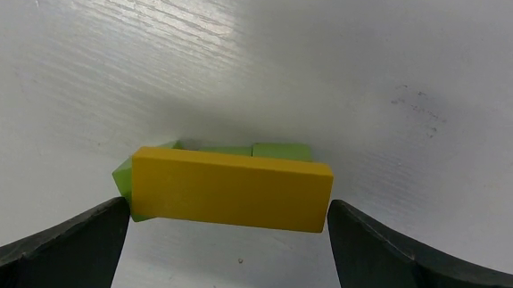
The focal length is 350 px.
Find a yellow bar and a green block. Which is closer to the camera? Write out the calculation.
Yellow bar: pixel (185, 185), depth ≈ 12.8 cm
Green block: pixel (296, 152), depth ≈ 15.7 cm
Compare the depths: 12.8 < 15.7
Closer to the camera: yellow bar
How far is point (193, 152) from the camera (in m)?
0.133
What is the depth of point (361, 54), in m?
0.148
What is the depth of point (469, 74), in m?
0.148
